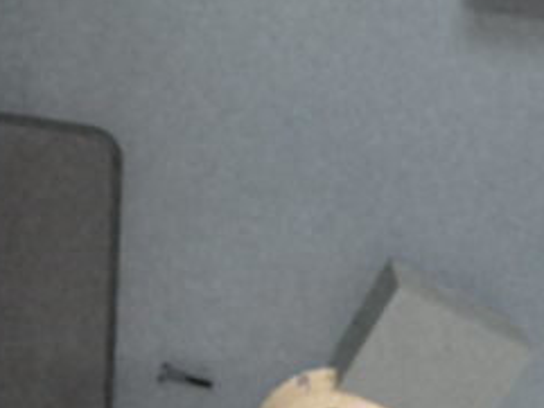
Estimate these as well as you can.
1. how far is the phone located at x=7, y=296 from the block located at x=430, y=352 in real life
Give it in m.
I get 0.147 m.
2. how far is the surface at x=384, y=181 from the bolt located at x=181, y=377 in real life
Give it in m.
I get 0.104 m.
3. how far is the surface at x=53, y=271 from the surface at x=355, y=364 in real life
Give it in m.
I get 0.108 m.
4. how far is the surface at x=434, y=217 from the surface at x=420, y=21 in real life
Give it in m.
I get 0.065 m.
